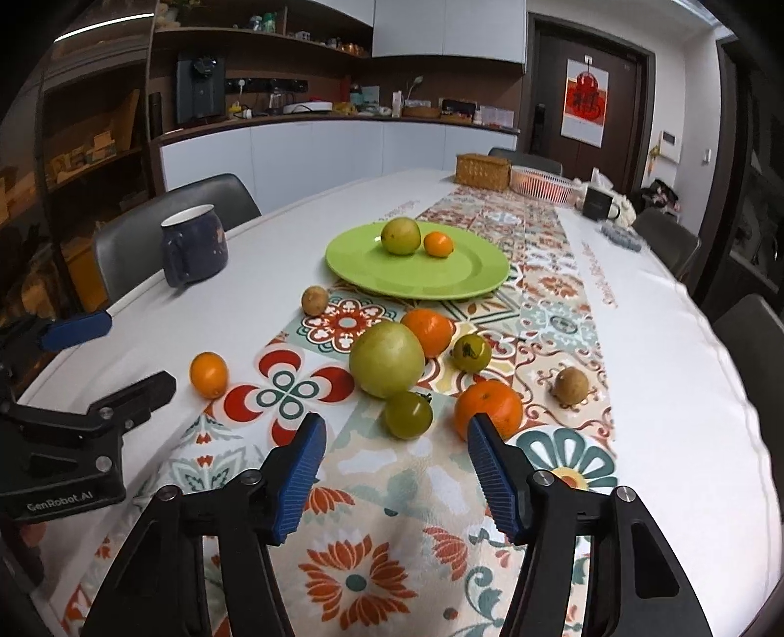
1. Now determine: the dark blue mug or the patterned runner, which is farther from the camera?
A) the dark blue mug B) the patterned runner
A
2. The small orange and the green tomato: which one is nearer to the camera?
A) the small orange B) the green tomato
B
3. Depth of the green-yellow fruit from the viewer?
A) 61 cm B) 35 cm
B
